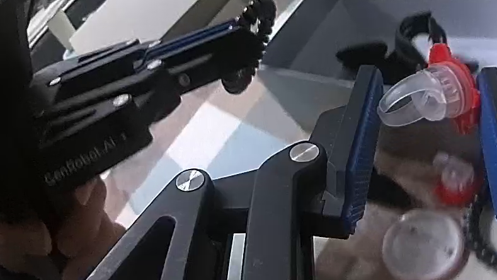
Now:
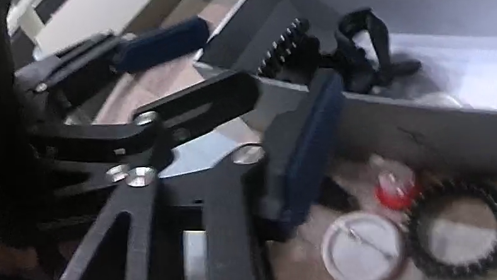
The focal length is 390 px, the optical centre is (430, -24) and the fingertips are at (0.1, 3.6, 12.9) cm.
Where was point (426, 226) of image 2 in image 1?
[486, 221]
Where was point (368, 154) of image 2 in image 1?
[433, 152]
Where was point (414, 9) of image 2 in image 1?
[470, 13]
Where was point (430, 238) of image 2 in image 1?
[491, 232]
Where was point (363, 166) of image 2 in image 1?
[425, 164]
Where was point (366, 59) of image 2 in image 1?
[425, 61]
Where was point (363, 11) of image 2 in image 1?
[424, 15]
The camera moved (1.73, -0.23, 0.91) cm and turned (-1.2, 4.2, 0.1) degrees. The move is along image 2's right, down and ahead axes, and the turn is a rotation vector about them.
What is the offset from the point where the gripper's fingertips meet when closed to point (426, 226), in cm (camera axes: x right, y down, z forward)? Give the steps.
Same point in image 1: (486, 221)
Lens distortion: too large to triangulate
Estimated depth ≈ 15.5 cm
Right of the camera ≈ -0.2 cm
Down from the camera ≈ 11.7 cm
From the fingertips = (right, down, depth) - fingertips = (-0.2, 11.7, 15.5) - (0.1, 3.6, 12.9) = (-0.3, 8.1, 2.6) cm
Between the fingers? no
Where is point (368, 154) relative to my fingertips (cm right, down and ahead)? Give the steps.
Same point in image 1: (433, 152)
Lens distortion: too large to triangulate
Estimated depth ≈ 18.4 cm
Right of the camera ≈ -3.2 cm
Down from the camera ≈ 9.2 cm
From the fingertips = (right, down, depth) - fingertips = (-3.2, 9.2, 18.4) - (0.1, 3.6, 12.9) = (-3.3, 5.6, 5.5) cm
Between the fingers? no
